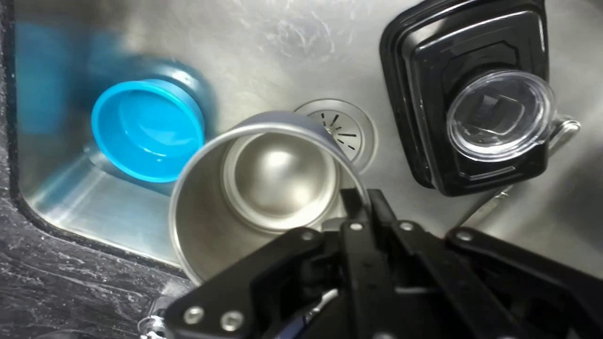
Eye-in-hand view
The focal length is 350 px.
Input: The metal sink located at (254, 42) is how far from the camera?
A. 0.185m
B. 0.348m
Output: B. 0.348m
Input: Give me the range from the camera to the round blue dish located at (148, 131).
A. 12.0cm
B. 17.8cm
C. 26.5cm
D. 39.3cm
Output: D. 39.3cm
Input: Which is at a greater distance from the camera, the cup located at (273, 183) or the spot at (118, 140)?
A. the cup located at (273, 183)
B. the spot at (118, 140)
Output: B. the spot at (118, 140)
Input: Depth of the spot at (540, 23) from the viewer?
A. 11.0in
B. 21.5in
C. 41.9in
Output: A. 11.0in
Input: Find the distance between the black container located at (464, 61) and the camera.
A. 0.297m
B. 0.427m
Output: A. 0.297m
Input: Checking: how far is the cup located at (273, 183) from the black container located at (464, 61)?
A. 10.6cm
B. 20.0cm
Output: B. 20.0cm
